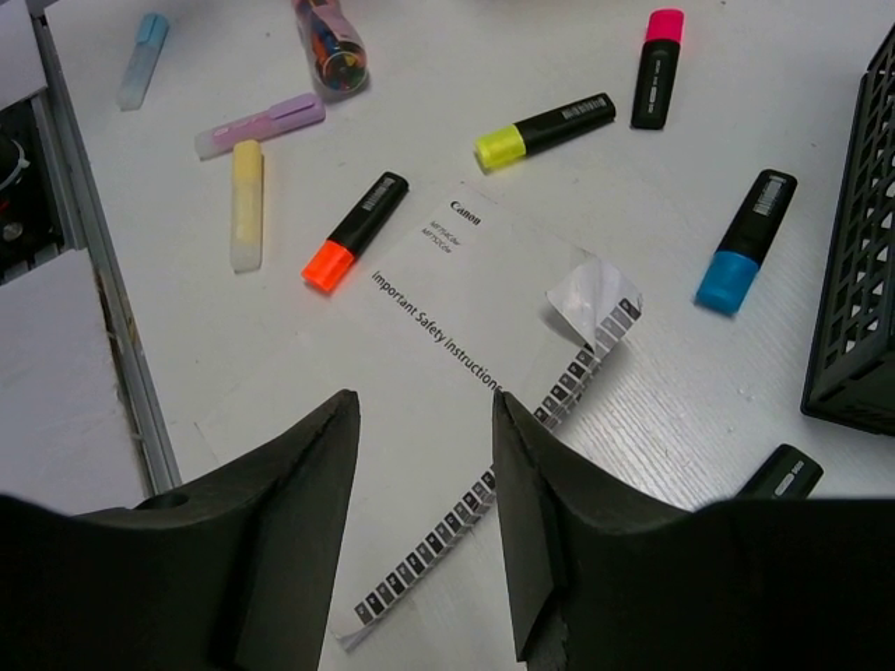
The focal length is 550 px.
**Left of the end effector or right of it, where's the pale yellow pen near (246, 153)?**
Left, as far as I can tell.

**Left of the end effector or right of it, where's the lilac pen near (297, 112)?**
Left, as far as I can tell.

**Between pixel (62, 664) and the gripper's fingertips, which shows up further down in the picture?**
In the picture, pixel (62, 664) appears further down.

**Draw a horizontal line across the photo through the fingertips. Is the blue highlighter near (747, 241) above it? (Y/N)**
Y.

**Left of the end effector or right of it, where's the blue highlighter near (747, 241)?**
Right, as far as I can tell.

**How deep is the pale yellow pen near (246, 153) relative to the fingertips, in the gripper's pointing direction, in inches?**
13 in more.

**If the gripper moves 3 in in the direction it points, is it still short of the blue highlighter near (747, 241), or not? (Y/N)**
Y

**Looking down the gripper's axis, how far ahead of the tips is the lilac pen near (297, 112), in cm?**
Around 36 cm to go.

